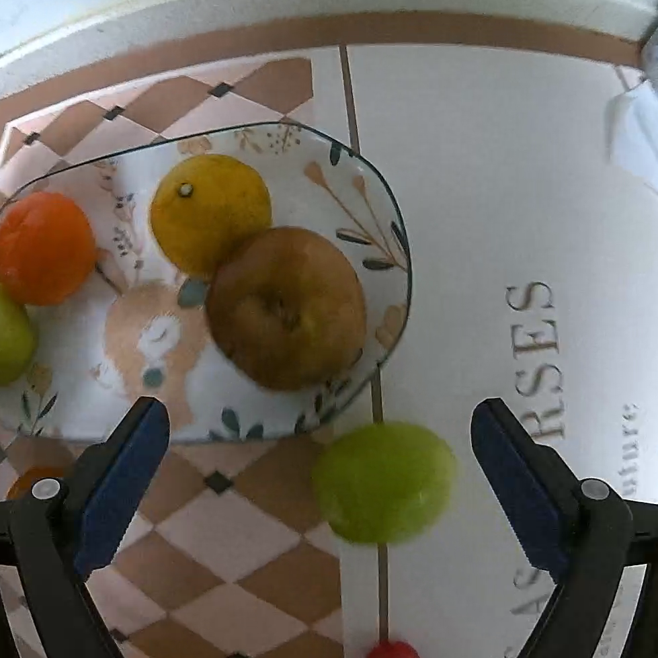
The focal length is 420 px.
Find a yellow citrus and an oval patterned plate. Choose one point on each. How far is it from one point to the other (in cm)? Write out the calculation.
Yellow citrus: pixel (211, 203), depth ~ 16.4 cm
Oval patterned plate: pixel (128, 337), depth ~ 20.8 cm
Difference across the image ~ 8.5 cm
Depth difference = 20.8 - 16.4 = 4.4 cm
Total distance = sqrt(difference across the image**2 + depth difference**2) = sqrt(8.5**2 + 4.4**2) = 9.6 cm
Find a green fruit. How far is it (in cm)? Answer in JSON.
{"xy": [382, 482], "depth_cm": 15.0}
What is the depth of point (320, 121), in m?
0.24
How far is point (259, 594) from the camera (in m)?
0.18
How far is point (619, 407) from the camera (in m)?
0.18
